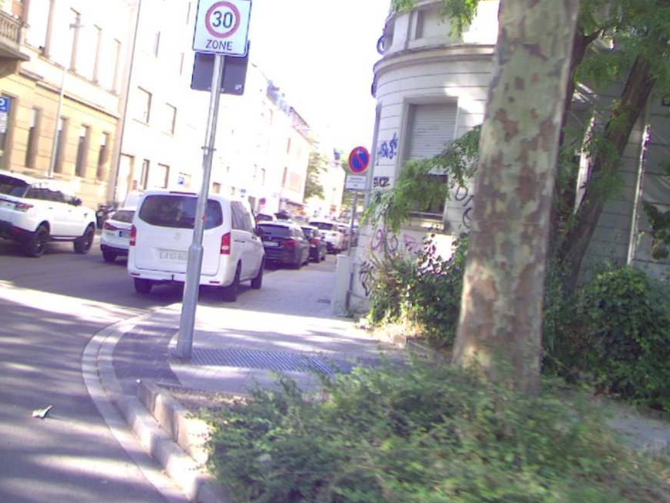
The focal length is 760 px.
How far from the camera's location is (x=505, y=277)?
422 centimetres

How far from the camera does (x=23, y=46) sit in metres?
19.8

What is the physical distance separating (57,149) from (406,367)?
22.2 meters

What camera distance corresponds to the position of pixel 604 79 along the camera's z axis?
850 centimetres

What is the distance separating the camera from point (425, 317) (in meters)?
10.00

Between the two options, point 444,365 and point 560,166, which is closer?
point 560,166

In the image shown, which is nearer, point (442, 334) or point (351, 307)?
point (442, 334)

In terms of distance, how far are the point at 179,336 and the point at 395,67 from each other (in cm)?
624

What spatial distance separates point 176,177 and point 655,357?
36650mm

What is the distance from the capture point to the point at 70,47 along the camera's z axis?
89.1 ft

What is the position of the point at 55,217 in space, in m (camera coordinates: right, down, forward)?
(-6.80, -0.79, 17.63)

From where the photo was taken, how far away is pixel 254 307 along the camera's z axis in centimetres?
1334

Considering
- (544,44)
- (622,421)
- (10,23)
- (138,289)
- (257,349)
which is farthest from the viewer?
(10,23)

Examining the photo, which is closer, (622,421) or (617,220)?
(622,421)

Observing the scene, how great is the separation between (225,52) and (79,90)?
73.4 feet

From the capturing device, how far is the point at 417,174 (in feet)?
34.5

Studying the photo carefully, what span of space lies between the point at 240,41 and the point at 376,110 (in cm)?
657

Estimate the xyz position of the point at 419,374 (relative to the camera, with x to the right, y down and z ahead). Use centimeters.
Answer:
(91, 131, 877)

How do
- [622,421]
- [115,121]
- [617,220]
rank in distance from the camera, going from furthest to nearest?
1. [115,121]
2. [617,220]
3. [622,421]

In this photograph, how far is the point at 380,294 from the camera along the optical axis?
11577 mm

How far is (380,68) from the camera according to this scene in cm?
1356

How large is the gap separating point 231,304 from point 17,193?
6.67 metres

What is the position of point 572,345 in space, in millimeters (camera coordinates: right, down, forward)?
(2485, 954, 8627)
